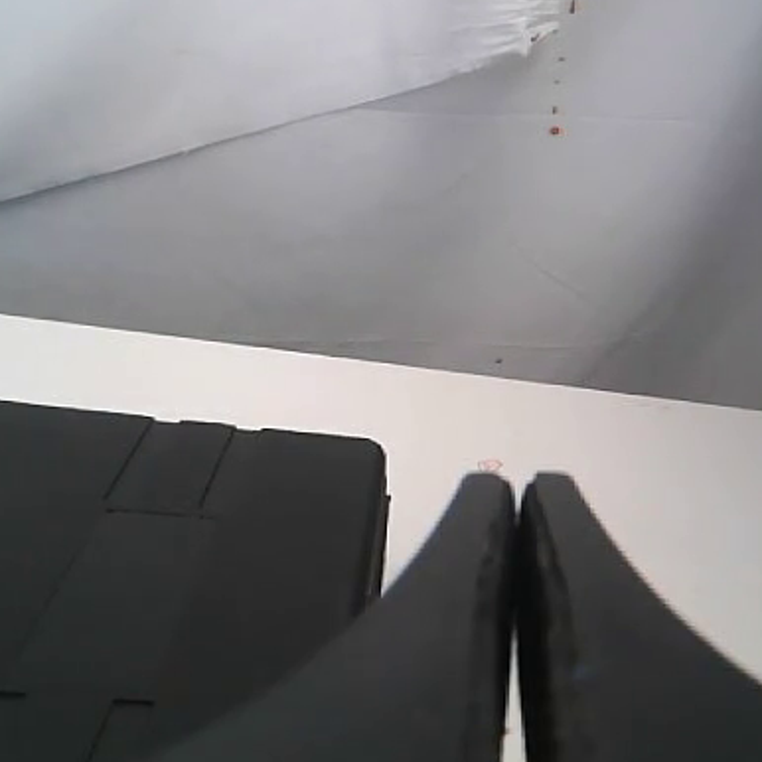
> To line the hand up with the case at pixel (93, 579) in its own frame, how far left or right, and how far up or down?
15.2 centimetres left, 14.3 centimetres down
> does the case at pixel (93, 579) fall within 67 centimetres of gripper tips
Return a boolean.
True
